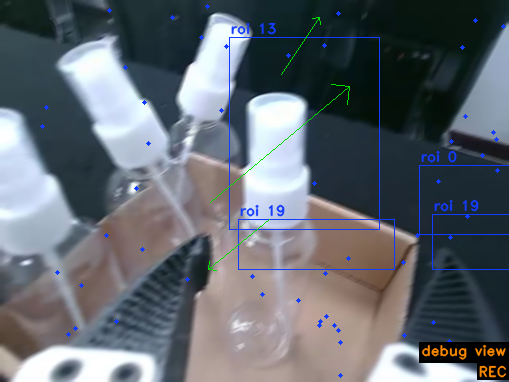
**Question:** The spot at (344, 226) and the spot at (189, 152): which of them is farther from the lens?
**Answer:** I'd go with the spot at (344, 226).

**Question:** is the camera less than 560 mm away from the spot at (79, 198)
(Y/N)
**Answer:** Y

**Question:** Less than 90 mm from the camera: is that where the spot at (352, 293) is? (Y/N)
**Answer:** N

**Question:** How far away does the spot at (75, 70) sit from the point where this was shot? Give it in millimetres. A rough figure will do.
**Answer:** Roughly 117 mm from the viewpoint.

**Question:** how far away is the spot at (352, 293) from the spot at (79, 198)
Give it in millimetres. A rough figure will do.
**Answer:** About 203 mm apart.

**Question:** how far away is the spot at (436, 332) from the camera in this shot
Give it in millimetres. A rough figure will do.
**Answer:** Looks like 83 mm.

